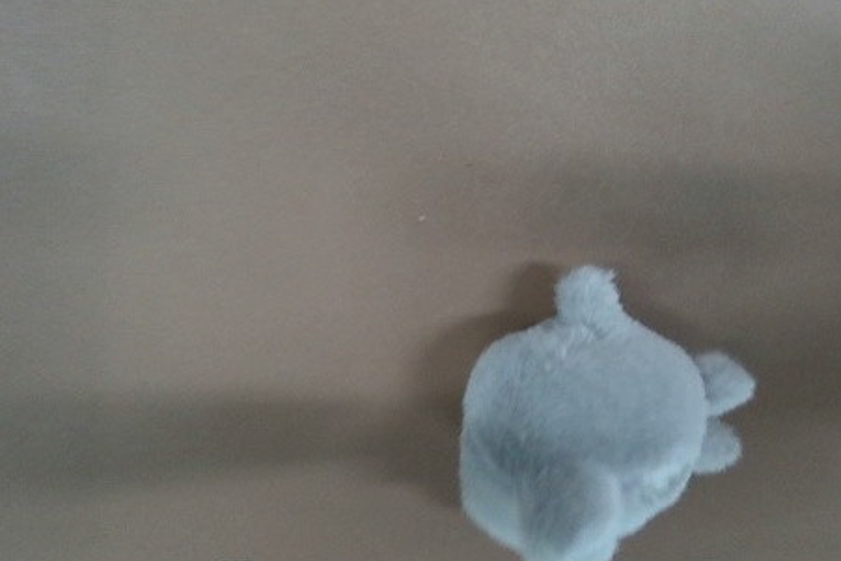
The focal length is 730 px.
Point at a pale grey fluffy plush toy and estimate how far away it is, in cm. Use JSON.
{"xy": [592, 420], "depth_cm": 22.1}
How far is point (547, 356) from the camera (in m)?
0.23
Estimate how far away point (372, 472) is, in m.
0.27
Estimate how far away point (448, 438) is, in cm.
27.7
